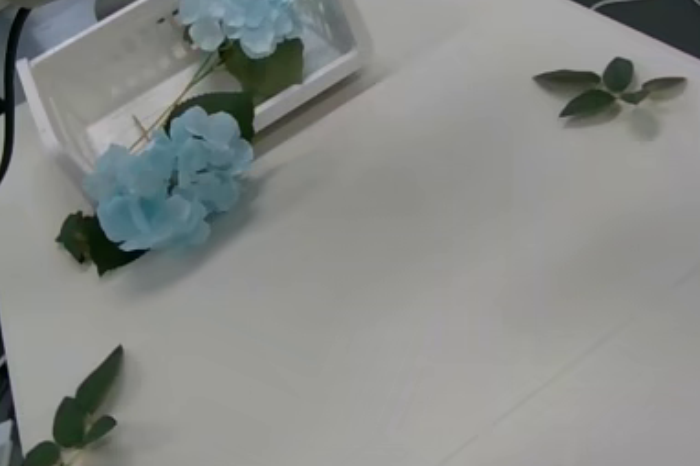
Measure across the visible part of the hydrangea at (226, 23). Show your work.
Actual span ≈ 11.9 cm
Endpoints: (189, 32), (295, 9)
Apparent span = √((295 - 189)² + (32 - 9)²) = 108 px
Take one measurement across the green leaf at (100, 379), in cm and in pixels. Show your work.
Actual span ≈ 6.3 cm
Endpoints: (81, 408), (122, 347)
Apparent span = √((122 - 81)² + (408 - 347)²) = 73 px
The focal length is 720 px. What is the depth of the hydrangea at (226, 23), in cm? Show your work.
Depth = focal length · actual span / apparent span = 720 · 11.9 / 108 = 79.3 cm
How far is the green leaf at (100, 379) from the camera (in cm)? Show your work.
Depth = focal length · actual span / apparent span = 720 · 6.3 / 73 = 62.1 cm
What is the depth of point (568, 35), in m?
0.801
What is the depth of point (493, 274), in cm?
60.6
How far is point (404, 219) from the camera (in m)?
0.683
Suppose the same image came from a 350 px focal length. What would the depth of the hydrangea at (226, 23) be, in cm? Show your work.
Depth = focal length · actual span / apparent span = 350 · 11.9 / 108 = 38.6 cm
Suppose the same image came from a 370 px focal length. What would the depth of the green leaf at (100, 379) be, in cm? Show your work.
Depth = focal length · actual span / apparent span = 370 · 6.3 / 73 = 31.9 cm
